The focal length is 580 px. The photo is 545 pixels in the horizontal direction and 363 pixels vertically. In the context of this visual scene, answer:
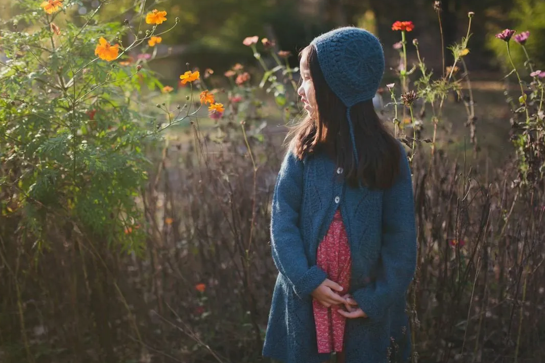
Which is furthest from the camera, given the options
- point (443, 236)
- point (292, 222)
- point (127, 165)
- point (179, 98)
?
point (179, 98)

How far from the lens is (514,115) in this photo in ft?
7.85

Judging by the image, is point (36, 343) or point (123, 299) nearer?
point (123, 299)

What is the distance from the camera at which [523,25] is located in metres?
11.3

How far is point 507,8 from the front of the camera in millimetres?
16097

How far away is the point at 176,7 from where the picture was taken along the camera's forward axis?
56.8 feet

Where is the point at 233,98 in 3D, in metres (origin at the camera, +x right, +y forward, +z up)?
(-0.21, 3.14, 0.45)

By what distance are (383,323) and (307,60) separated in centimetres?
88

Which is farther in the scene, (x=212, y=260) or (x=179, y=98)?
(x=179, y=98)

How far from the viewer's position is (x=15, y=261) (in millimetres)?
2726

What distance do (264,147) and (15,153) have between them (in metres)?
1.66

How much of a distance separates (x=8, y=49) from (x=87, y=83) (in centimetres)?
31

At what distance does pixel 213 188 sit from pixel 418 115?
1062 mm

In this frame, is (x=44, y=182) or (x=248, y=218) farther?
(x=248, y=218)

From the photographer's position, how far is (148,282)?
2886 millimetres

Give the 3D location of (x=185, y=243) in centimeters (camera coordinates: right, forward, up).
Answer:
(-48, 316, -34)

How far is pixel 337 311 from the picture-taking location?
72.6 inches

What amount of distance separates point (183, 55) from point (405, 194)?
15.5 m

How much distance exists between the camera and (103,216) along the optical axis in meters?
2.13

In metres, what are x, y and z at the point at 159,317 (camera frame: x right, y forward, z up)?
(-0.54, 2.74, -0.65)

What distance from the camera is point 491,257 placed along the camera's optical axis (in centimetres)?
272

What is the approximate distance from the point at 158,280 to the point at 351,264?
158 cm

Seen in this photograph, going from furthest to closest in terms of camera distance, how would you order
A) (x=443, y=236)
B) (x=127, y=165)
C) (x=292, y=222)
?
(x=443, y=236), (x=127, y=165), (x=292, y=222)
